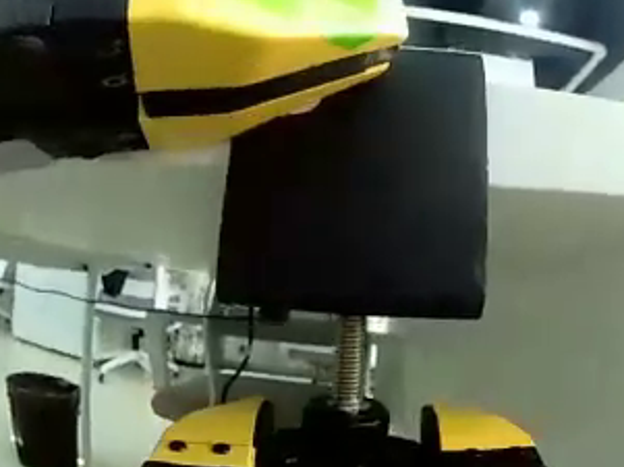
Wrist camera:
Give the range difference of the black knob seen at (349, 457) relative to the yellow-and-black fixture seen at (258, 1). Answer in centimeters.
=> 4.3 cm.
From where this photo was taken, how far away is the spot at pixel (282, 258)? Answer in centimeters.
=> 7.8 cm.
Which one's nearer, the spot at pixel (220, 245) or the spot at pixel (73, 324)?
=> The spot at pixel (220, 245).
How far is the spot at pixel (260, 289) from me, looking through this camera? Answer in centimeters.
=> 7.8 cm.
the camera and the spot at pixel (212, 98) more than 3 cm apart?
=> Yes.
Could you estimate how far the spot at pixel (341, 44) is from the camera? Answer in centimeters.
=> 5.8 cm.
In three-dimensional space, how far apart are the yellow-and-black fixture seen at (258, 1) and the black knob seen at (349, 457)? Answer in centimeters.
=> 8.9 cm.
